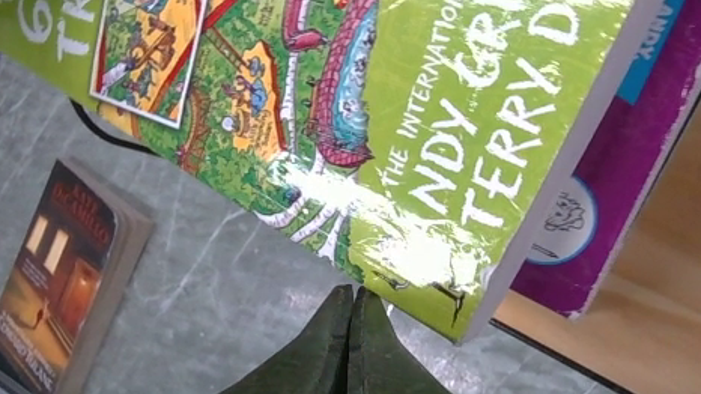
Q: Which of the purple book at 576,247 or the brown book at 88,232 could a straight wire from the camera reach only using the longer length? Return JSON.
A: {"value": "the brown book"}
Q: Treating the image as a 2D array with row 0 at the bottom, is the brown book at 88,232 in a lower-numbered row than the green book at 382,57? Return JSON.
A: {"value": "yes"}
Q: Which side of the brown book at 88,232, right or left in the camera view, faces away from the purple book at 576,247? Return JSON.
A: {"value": "left"}
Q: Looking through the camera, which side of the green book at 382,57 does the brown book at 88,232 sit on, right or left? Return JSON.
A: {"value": "left"}
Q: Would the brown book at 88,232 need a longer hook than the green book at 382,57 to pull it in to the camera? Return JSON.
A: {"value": "yes"}
